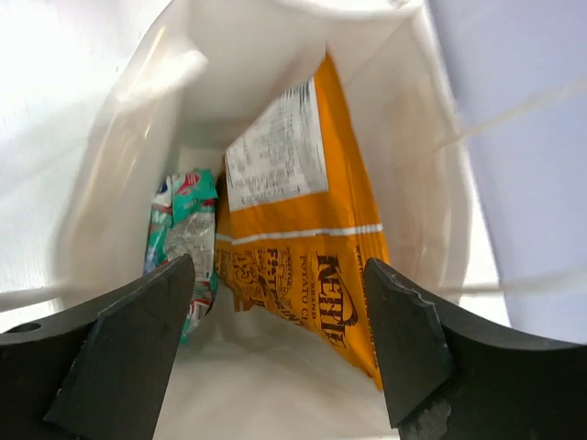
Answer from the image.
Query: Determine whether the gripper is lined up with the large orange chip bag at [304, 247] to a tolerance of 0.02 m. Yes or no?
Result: no
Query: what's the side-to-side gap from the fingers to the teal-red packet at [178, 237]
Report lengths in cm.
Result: Around 9.2 cm to the left.
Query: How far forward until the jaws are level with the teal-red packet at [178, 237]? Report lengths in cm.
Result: I'd say 10.1 cm.
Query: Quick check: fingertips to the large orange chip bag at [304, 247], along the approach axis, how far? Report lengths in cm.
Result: Close to 4.2 cm.
